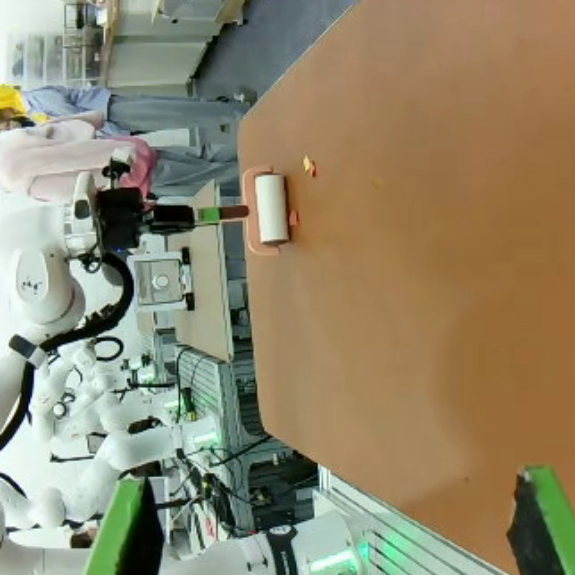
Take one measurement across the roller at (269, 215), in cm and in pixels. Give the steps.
True size ≈ 12.9 cm
Edge pixels: (266, 169), (273, 253)
Apparent size = √((273 − 266)² + (253 − 169)²) = 84 px
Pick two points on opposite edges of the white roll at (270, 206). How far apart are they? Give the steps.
True size ≈ 10.6 cm
Edge pixels: (268, 173), (274, 243)
Apparent size = √((274 − 268)² + (243 − 173)²) = 70 px
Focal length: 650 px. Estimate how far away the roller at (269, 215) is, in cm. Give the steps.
Depth = focal length × true size ÷ apparent size = 650 × 12.9 ÷ 84 = 99.8 cm
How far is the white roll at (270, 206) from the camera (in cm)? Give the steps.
Depth = focal length × true size ÷ apparent size = 650 × 10.6 ÷ 70 = 98.4 cm
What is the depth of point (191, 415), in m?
2.88
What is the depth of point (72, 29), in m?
3.58
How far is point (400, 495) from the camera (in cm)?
72.7
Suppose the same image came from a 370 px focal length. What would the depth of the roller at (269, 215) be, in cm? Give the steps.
Depth = focal length × true size ÷ apparent size = 370 × 12.9 ÷ 84 = 56.8 cm
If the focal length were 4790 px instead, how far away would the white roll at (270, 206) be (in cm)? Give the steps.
Depth = focal length × true size ÷ apparent size = 4790 × 10.6 ÷ 70 = 725.3 cm
